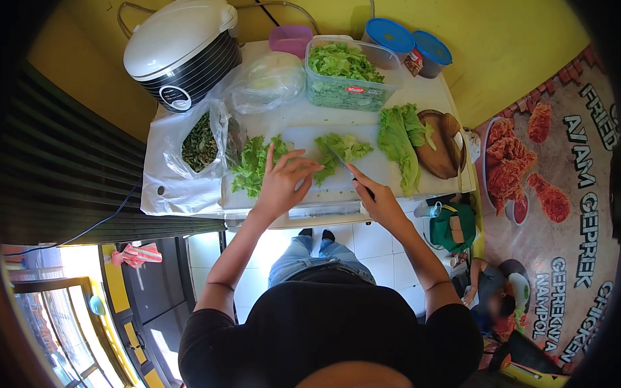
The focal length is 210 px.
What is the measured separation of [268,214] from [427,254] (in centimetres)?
31.3

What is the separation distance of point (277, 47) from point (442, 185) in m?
0.594

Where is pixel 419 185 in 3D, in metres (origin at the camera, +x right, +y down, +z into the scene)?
(0.263, -0.019, 0.447)

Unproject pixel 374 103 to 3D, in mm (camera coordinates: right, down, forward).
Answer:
(148, -208, 426)

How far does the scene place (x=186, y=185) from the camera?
414mm

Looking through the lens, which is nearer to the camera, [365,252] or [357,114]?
[357,114]

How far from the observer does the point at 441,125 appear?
44.8cm

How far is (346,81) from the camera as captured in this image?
0.351m

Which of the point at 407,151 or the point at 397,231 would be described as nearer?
the point at 397,231

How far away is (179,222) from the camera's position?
28.58 inches

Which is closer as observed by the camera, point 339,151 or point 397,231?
point 397,231

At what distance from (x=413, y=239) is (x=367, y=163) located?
0.191 meters

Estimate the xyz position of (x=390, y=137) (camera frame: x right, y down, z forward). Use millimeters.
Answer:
(186, -132, 443)

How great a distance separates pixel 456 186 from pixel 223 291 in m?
0.603

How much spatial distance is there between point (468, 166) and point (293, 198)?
51.2cm

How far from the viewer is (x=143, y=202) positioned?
39.1 centimetres

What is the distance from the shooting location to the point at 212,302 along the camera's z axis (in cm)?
28.9

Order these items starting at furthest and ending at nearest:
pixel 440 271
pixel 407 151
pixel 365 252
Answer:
pixel 365 252 → pixel 407 151 → pixel 440 271

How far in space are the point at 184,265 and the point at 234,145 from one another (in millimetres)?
1156

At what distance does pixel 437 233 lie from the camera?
1267mm

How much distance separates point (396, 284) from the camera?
4.253 feet

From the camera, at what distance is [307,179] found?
0.384m

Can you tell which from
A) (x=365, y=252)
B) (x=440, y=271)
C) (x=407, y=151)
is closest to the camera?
(x=440, y=271)
